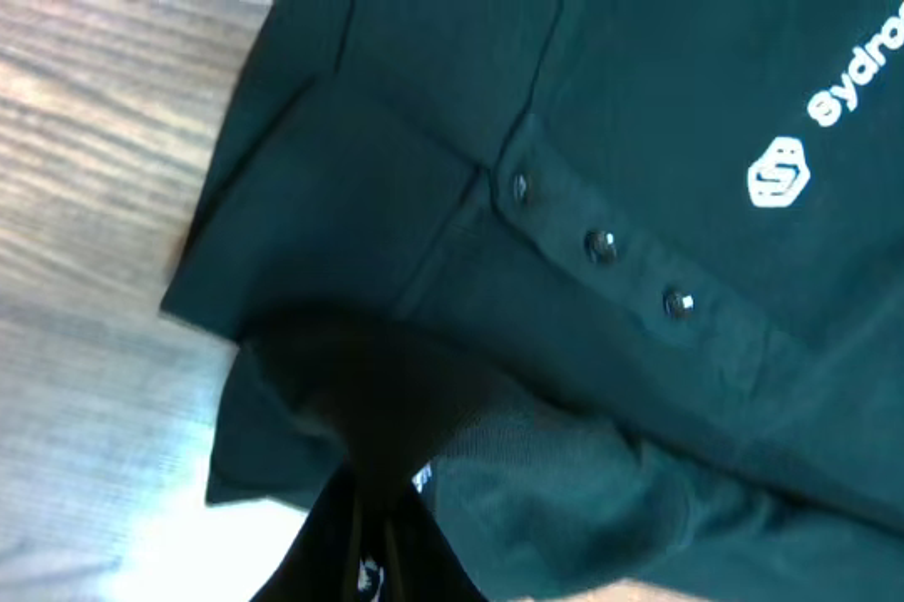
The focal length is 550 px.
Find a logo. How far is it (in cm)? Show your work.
Location: (784, 173)
Edge pixels: (778, 137), (778, 206)
Size in pixels = 206 − 137 = 69 px
Actual size ≈ 2.4 cm
Depth = focal length × actual size / size in pixels = 550 × 2.4 / 69 = 19.1 cm
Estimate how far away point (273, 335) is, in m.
0.182
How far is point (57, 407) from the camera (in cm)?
18.3
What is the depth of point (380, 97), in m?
0.167
